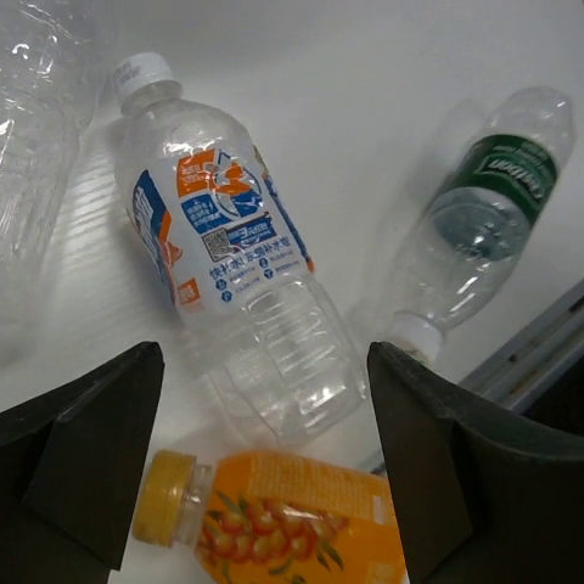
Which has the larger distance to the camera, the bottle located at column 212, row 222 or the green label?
The green label.

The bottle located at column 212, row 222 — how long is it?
193 mm.

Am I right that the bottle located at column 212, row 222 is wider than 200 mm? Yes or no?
No.

